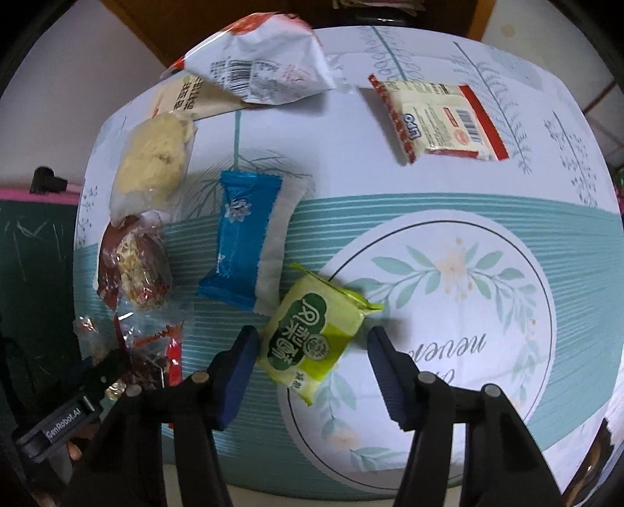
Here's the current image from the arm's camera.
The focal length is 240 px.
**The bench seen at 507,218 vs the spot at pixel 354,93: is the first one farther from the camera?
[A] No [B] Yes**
[A]

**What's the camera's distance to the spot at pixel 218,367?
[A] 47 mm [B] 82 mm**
[B]

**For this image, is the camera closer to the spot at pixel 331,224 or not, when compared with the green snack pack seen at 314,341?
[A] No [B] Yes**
[A]

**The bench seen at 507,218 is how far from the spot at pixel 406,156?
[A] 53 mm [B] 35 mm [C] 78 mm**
[C]

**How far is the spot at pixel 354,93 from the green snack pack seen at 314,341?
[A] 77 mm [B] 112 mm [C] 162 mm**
[C]

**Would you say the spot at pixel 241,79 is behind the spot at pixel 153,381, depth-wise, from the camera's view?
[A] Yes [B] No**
[B]

